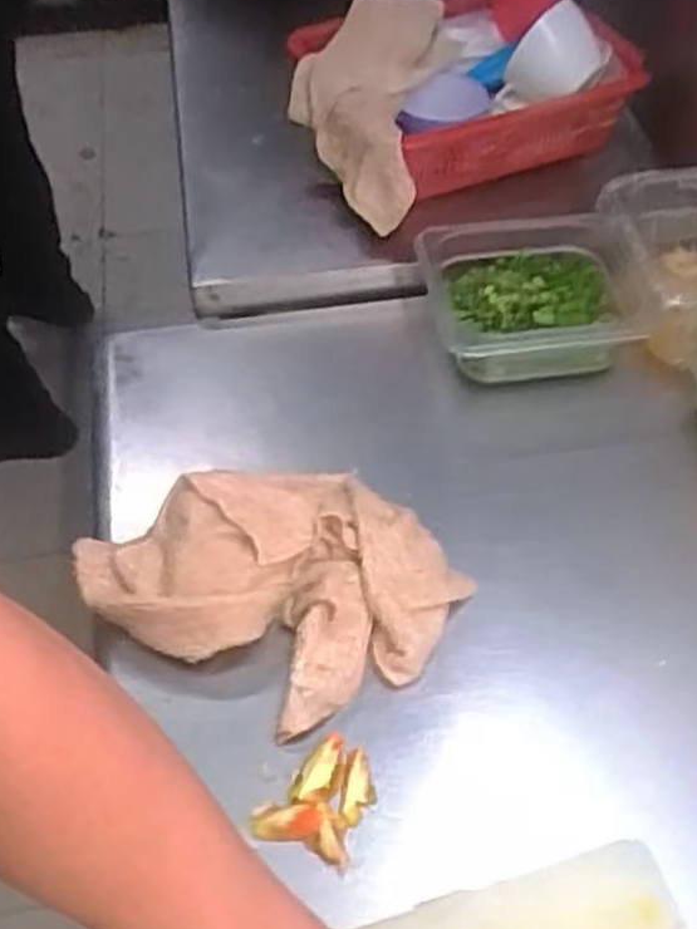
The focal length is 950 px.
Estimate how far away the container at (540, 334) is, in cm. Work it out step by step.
Edges: (428, 295), (647, 295)
Real span: about 17.7 cm
Span in the image = 647 - 428 = 219 px
Distance = focal length * real span / span in the image = 950 * 17.7 / 219 = 76.8 cm
